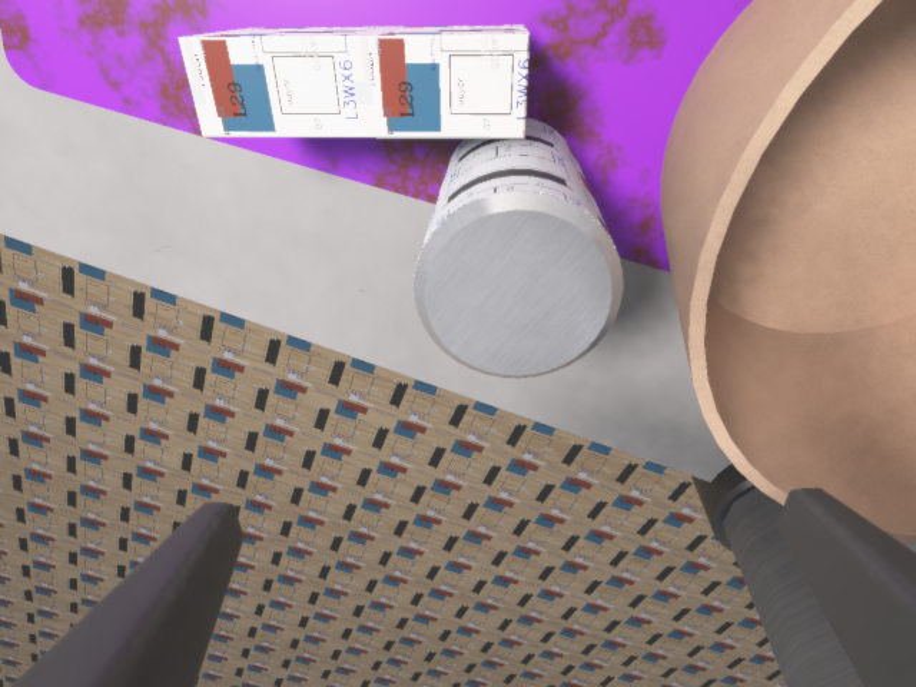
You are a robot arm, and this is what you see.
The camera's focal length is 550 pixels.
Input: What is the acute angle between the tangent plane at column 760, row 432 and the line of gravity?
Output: about 9 deg
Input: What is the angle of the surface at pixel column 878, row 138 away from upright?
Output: about 90 deg
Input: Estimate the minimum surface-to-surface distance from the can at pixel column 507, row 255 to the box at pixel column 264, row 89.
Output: about 3 millimetres
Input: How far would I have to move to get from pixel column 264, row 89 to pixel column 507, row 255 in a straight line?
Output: about 111 millimetres
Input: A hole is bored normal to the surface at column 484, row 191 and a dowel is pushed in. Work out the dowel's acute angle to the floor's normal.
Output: about 89 deg
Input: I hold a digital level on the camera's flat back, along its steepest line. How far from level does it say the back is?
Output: about 33 deg
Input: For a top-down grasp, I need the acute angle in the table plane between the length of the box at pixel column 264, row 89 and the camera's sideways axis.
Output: about 1 deg
